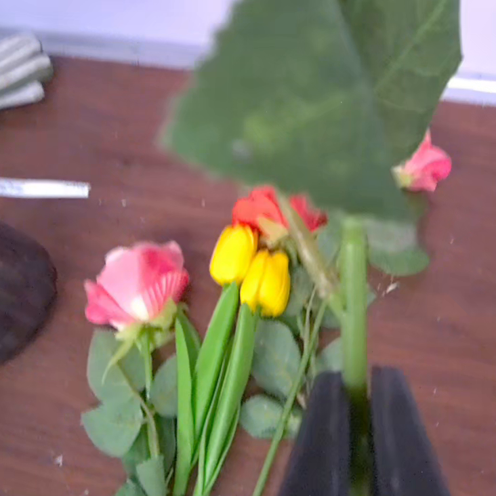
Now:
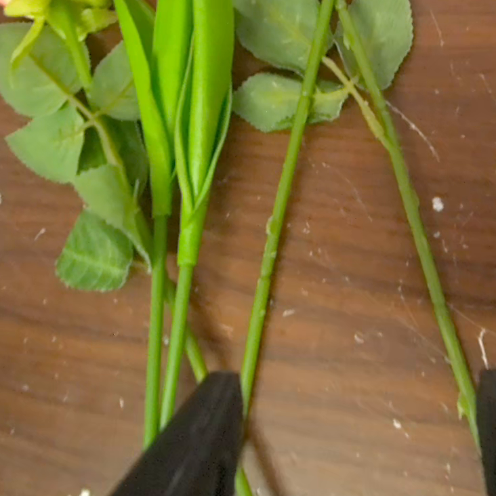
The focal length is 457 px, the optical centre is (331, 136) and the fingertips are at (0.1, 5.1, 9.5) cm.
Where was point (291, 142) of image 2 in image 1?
[270, 451]
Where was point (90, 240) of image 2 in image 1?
out of view
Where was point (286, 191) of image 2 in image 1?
[261, 488]
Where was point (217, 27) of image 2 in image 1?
[241, 369]
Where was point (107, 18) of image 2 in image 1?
[168, 337]
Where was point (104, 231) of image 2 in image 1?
out of view
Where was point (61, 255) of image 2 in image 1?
out of view
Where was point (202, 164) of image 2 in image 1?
[214, 461]
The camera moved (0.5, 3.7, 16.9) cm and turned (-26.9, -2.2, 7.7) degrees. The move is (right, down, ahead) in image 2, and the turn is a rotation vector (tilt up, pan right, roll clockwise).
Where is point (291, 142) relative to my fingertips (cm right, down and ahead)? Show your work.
In image 1: (270, 451)
Lens distortion: small, but non-square pixels can throw off triangulation
Depth by eye: about 18.8 cm
Right of the camera = (x - centre x) * depth / focal length = (291 - 331) * 18.8 / 457 = -1.6 cm
Down from the camera = (y - centre y) * depth / focal length = (142 - 136) * 18.8 / 457 = 0.2 cm
From the fingertips = (right, down, depth) - fingertips = (-1.6, 0.2, 18.8) - (0.1, 5.1, 9.5) = (-1.7, -4.9, 9.3) cm
If I closed now, would that point be between the fingertips? no
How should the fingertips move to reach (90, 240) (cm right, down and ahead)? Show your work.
In image 1: out of view, so can't triangulate
Depth by eye: about 18.9 cm
Right of the camera: about -10.0 cm
Down from the camera: about 4.0 cm
From the fingertips = (right, down, depth) - fingertips = (-10.0, 4.0, 18.9) - (0.1, 5.1, 9.5) = (-10.1, -1.1, 9.4) cm
If I closed now, would that point be between the fingertips? no
